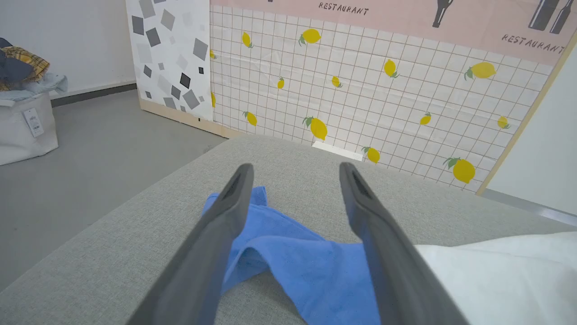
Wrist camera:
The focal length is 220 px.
<question>How far back from the surface at (x=418, y=172) is the surface at (x=97, y=103) along the optical axis (centimeters)?</question>
<answer>The surface at (x=97, y=103) sits 54.7 centimeters further back.</answer>
<question>Which of the two, the surface at (x=112, y=44) or the lemon-patterned tiled panel near (x=360, y=90), is further from the camera?</question>
<answer>The surface at (x=112, y=44).</answer>
<question>In this photo, does the surface at (x=61, y=95) lie less than 72 centimeters from the point the shot was taken from?</question>
<answer>No</answer>
<question>Where along the depth axis is the surface at (x=410, y=279), counting from the camera (centimeters)?</question>
<answer>6.5 centimeters from the camera.</answer>
<question>What's the z-distance of the surface at (x=75, y=161) from the camera (centimeters)?</question>
<answer>Its depth is about 93.5 centimeters.</answer>
